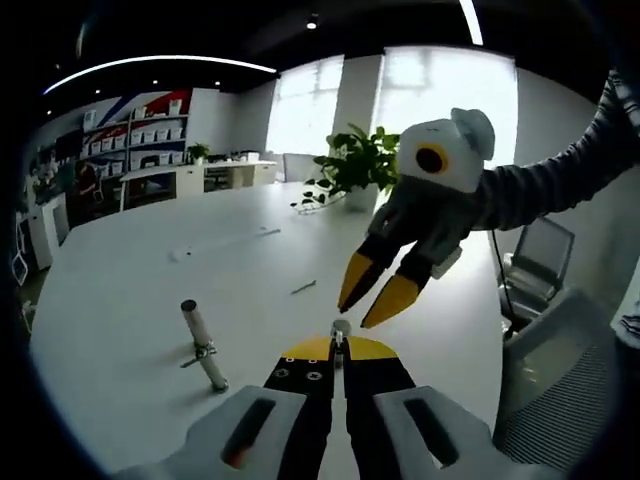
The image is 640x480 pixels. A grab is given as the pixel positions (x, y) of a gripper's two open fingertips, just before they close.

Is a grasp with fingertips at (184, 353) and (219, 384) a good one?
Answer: No

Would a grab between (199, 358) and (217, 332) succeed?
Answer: No

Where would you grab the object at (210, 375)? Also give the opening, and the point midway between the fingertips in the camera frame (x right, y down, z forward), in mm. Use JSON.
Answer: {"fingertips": [[173, 380], [240, 356]], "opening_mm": 76, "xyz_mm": [-119, 116, 146]}

